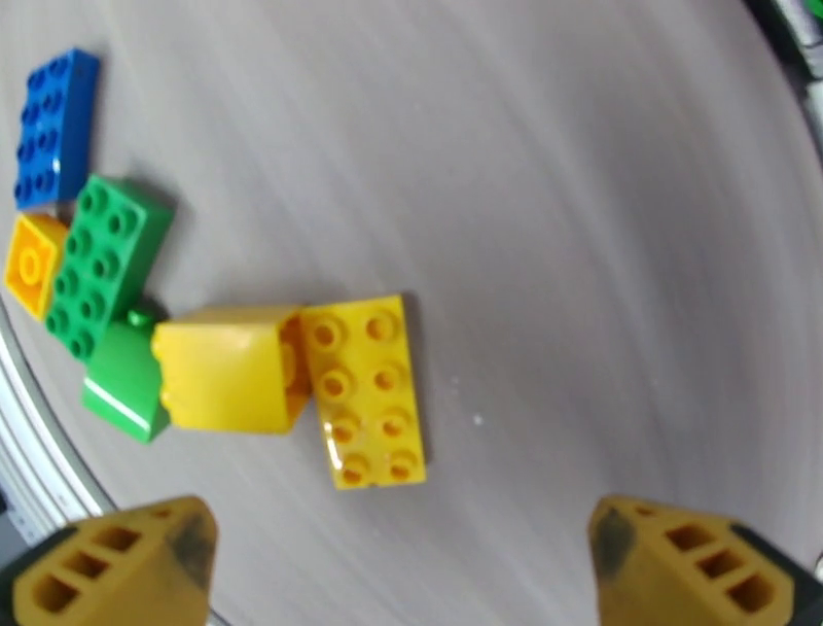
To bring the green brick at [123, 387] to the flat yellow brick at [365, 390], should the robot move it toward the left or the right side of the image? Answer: right
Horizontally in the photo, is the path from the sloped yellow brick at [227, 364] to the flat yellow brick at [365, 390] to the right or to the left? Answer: right
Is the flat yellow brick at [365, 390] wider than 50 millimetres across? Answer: nope
